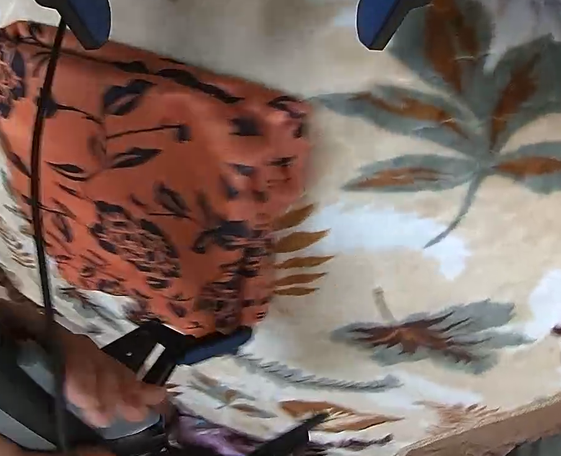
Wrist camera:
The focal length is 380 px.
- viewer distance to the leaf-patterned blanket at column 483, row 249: 8.2in
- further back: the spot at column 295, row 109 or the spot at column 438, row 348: The spot at column 438, row 348
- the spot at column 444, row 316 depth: 10.1in
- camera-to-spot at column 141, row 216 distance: 8.6in
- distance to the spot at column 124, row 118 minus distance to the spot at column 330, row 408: -11.7in
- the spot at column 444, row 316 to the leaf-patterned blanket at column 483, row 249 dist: 2.8in
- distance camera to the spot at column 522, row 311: 9.0in
